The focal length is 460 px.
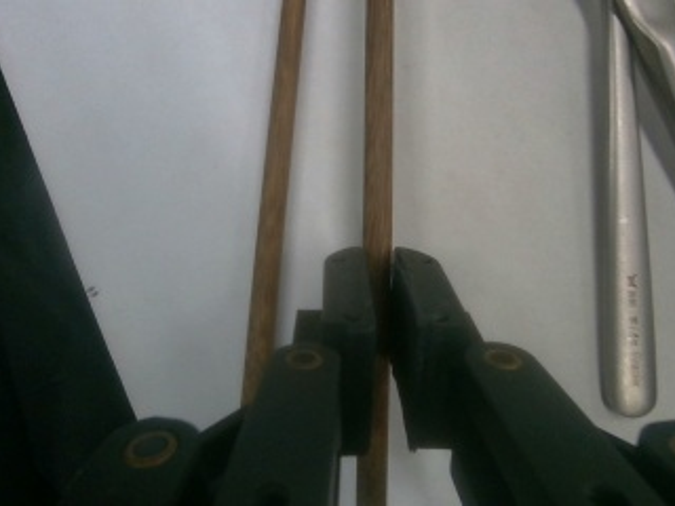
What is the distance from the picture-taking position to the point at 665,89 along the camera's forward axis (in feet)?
0.381

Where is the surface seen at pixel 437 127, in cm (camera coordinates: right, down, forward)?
(2.7, -3.4, 12.3)

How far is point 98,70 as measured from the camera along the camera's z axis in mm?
123

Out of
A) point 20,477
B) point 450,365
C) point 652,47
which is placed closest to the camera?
point 450,365

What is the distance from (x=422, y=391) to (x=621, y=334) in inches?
3.14

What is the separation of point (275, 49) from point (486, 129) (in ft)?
0.199

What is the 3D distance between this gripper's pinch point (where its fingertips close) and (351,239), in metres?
0.015

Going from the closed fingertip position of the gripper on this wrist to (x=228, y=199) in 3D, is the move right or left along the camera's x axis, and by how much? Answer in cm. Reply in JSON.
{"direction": "left", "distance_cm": 3.8}

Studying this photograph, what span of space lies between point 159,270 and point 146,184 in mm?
24

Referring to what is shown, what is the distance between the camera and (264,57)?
0.123 m

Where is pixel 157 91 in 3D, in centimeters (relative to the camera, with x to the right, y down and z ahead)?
(-4.9, -4.4, 12.4)

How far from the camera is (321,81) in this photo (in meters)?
0.123

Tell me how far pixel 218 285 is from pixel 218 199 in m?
0.023

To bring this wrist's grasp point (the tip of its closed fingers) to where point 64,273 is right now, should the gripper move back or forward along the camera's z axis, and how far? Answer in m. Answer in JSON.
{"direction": "forward", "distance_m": 0.058}

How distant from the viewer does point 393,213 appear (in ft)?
0.403

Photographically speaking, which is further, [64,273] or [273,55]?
[64,273]

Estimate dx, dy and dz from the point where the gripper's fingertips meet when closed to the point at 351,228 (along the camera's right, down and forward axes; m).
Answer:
(-0.005, -0.013, 0.010)

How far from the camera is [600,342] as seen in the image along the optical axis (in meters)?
0.124

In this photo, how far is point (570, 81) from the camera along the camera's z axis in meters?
0.123

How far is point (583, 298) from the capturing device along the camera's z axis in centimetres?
12.4

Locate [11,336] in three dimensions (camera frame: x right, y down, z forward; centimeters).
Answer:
(-12.2, 3.1, 17.0)

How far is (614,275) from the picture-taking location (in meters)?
0.121

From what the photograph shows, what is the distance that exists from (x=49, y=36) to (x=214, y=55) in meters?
0.045

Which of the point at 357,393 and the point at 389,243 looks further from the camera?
the point at 389,243

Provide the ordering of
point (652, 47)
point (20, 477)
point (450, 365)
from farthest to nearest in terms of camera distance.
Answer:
1. point (20, 477)
2. point (652, 47)
3. point (450, 365)

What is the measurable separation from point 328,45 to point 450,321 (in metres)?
0.088

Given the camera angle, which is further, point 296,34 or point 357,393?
point 296,34
